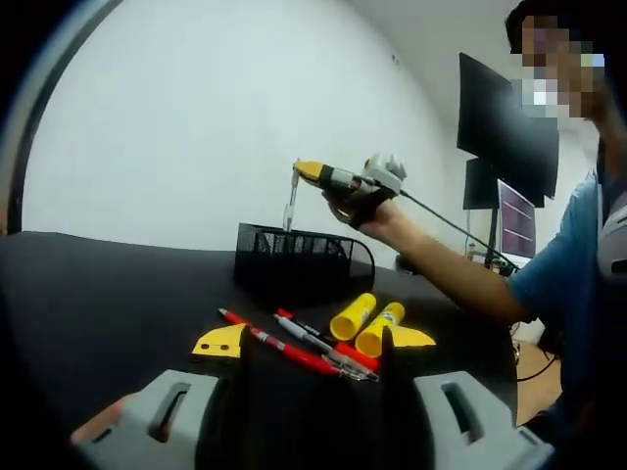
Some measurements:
1. Distance from pixel 206,362 to the white wall at 196,127?
Estimated: 24.0 in.
2. So how far away from us is the white wall at 196,127 in this picture?
That's 18.0 in.
3. need distance pixel 380,399 to pixel 439,253
It comes to 9.8 in.
4. Depth of pixel 378,358 from the viewer?
About 6.3 in.
